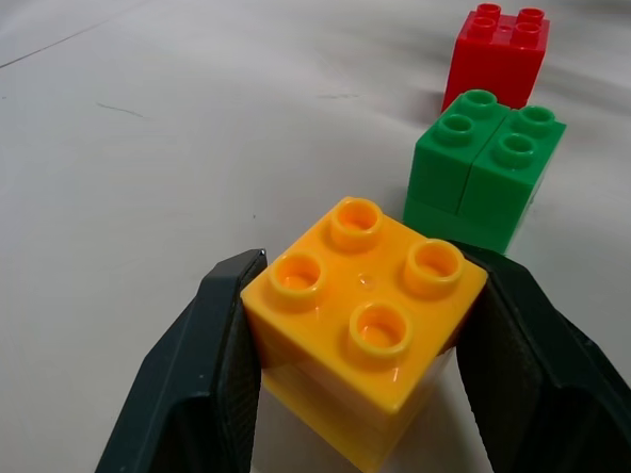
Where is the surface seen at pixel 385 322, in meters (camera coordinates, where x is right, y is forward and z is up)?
(0.012, 0.071, -0.014)

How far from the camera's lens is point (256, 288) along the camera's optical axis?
7.7 cm

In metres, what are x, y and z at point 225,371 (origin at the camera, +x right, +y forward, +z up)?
(-0.013, 0.063, -0.020)

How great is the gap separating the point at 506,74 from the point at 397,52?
8.8cm

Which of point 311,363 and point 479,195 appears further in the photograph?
point 479,195

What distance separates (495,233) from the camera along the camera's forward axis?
116mm

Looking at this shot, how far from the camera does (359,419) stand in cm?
7.3

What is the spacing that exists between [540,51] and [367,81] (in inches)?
3.27

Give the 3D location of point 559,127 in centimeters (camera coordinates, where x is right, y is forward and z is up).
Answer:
(6.8, 11.6, 3.1)

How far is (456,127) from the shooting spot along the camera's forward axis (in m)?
0.117

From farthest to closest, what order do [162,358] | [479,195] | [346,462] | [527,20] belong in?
[527,20]
[479,195]
[346,462]
[162,358]

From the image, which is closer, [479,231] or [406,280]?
[406,280]

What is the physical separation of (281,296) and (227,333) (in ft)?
0.036

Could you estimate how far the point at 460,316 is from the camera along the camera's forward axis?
0.239 ft

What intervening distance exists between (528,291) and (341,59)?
0.188m

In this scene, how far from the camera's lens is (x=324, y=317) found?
73 millimetres

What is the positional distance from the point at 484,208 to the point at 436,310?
0.051 metres

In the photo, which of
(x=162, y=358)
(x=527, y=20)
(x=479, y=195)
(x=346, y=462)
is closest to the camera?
(x=162, y=358)

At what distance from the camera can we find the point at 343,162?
167mm

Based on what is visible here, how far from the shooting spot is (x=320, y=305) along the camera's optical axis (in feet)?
0.243

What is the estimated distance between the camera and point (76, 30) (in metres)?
0.272

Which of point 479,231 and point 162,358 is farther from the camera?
point 479,231
